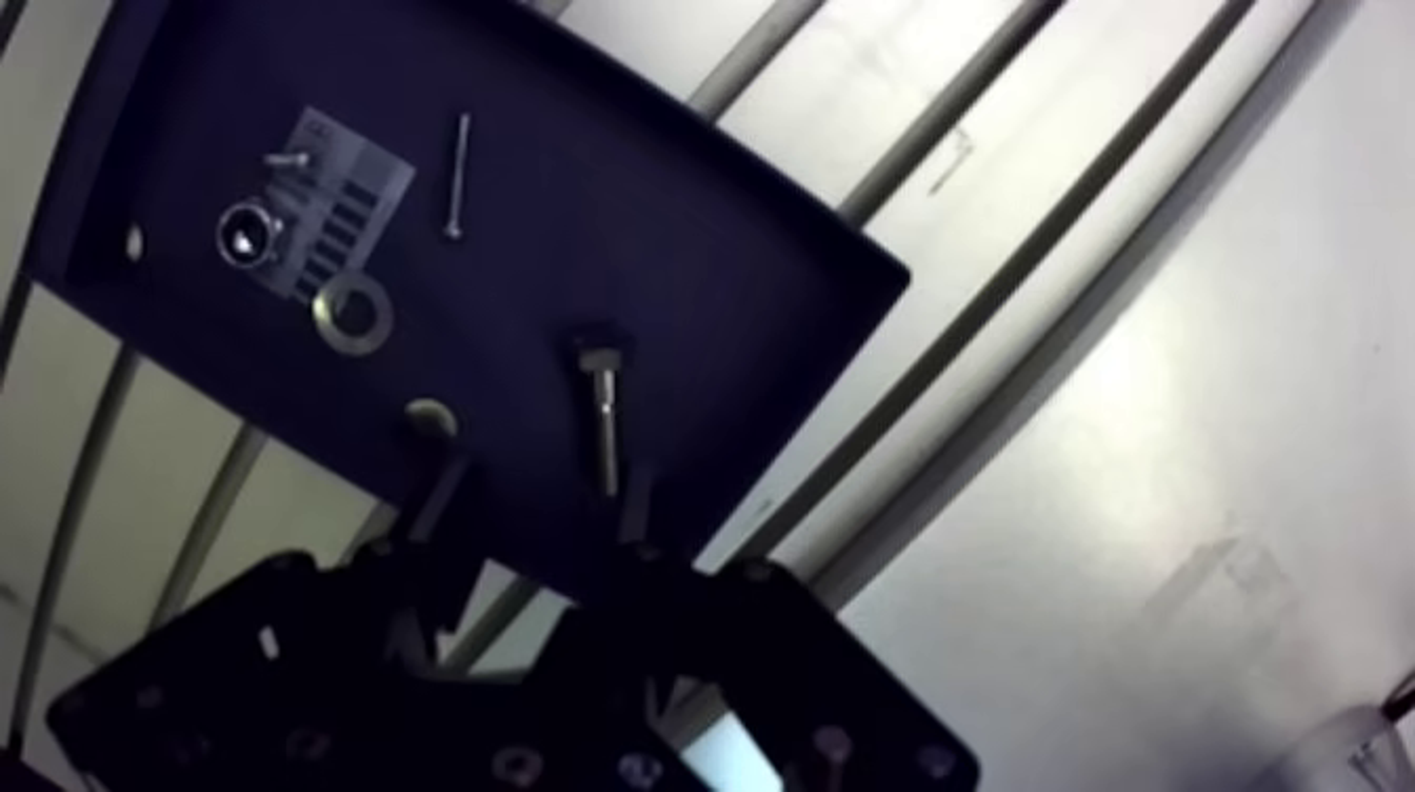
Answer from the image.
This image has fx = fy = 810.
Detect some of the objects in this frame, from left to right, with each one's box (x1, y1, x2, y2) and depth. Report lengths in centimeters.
1. dark blue tray: [23, 0, 908, 594]; 20.0 cm
2. thin metal screw: [263, 152, 312, 171]; 18.2 cm
3. metal washer: [312, 270, 394, 356]; 20.1 cm
4. silver metal bolt: [579, 348, 623, 499]; 20.4 cm

